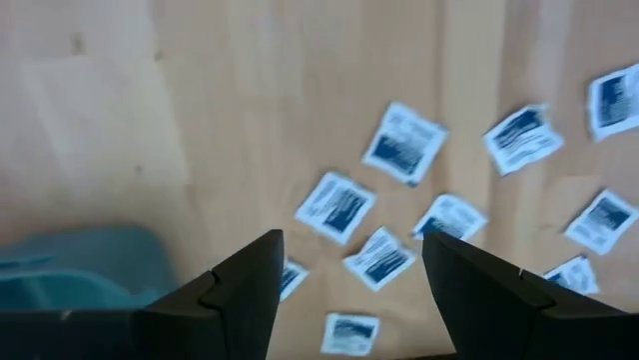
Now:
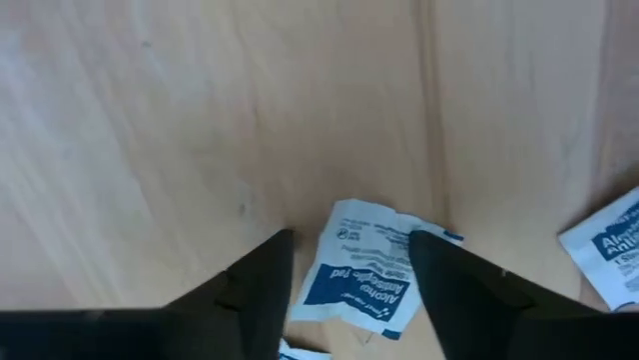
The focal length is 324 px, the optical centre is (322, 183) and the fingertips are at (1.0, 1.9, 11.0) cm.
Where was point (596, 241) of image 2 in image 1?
[496, 140]
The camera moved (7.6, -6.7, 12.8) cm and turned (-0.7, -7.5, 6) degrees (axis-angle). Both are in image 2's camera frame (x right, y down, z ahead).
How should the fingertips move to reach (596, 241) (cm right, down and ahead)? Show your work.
Match in image 1: (496, 140)
Lens distortion: small
Corrected for the turn = (496, 140) rotated by (0.7, 7.5, -6) degrees = (549, 110)
Disparity in y = 110 - 241 = -131 px
Pixels from centre = 110 - 183 = -73 px
Depth = (focal length * move down - pixels from centre * move ahead) / disparity = (324 * (-6.7) - (-73) * 12.8) / (-131) = (-2170.8 - (-934.4)) / (-131) = -1236.4 / (-131) = 9.4 cm
Right of the camera = (x - centre x) * depth / focal length = (596 - 322) * 9.4 / 324 = 7.9 cm
Down from the camera = (y - centre y) * depth / focal length = (241 - 183) * 9.4 / 324 = 1.7 cm
From the fingertips = (right, down, depth) - fingertips = (7.9, 1.7, 9.4) - (1.0, 1.9, 11.0) = (6.9, -0.2, -1.6) cm
Between the fingers? no
